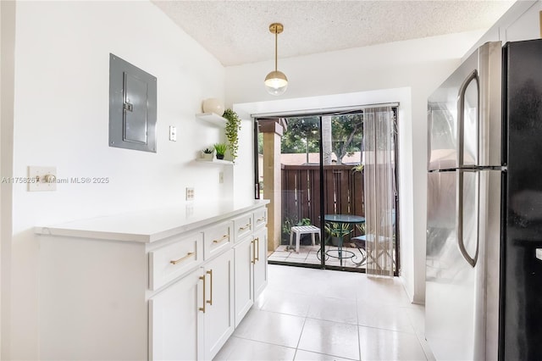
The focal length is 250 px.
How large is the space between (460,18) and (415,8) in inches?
17.0

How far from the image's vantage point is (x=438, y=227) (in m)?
1.46

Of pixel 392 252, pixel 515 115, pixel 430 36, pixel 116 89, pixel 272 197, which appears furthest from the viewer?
pixel 272 197

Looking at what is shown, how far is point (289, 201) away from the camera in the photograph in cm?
342

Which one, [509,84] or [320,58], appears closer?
[509,84]

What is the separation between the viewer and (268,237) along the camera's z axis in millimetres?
3504

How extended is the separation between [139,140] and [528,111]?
2051mm

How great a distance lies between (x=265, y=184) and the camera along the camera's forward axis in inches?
136

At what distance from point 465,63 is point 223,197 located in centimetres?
235

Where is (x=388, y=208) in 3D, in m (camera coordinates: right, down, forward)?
(1.35, 0.33, 2.89)

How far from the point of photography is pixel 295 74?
268 centimetres

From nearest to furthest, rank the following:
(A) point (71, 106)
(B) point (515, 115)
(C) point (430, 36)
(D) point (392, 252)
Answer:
1. (B) point (515, 115)
2. (A) point (71, 106)
3. (C) point (430, 36)
4. (D) point (392, 252)

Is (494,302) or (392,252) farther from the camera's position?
(392,252)

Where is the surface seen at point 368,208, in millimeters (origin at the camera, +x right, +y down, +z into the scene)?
(1149, 333, 2953)

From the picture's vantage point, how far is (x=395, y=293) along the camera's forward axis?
8.27 ft

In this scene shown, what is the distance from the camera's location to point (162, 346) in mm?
1077

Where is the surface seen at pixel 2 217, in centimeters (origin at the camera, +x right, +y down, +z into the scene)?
(-116, 16, 109)

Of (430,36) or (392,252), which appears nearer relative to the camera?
(430,36)

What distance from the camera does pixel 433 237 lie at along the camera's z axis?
1551 millimetres

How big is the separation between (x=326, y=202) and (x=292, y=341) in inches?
70.9

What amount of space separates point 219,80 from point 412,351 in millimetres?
2952

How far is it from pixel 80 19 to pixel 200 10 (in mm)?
882

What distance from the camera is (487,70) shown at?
3.31 feet
